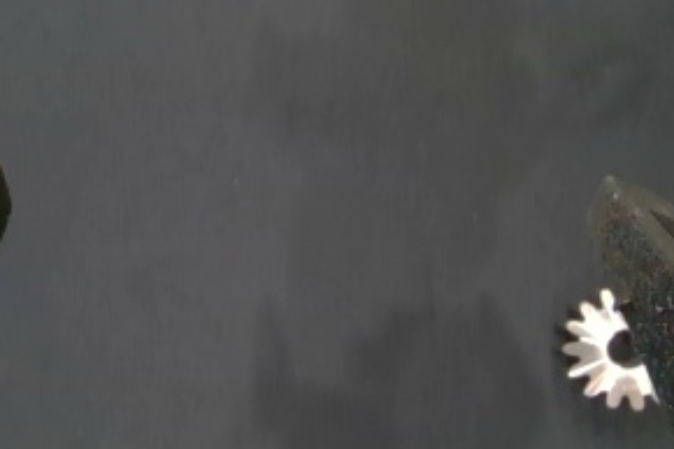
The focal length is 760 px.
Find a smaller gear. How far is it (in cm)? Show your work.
Location: (617, 380)
Edges: (581, 309), (619, 402)
Span in pixels = sqrt((619 - 581)^2 + (402 - 309)^2) = 100 px
Actual span ≈ 4.2 cm
Depth = focal length * actual span / span in pixels = 760 * 4.2 / 100 = 31.9 cm
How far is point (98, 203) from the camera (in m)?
0.411
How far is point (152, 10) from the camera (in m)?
0.415
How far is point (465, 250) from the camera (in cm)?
36.4
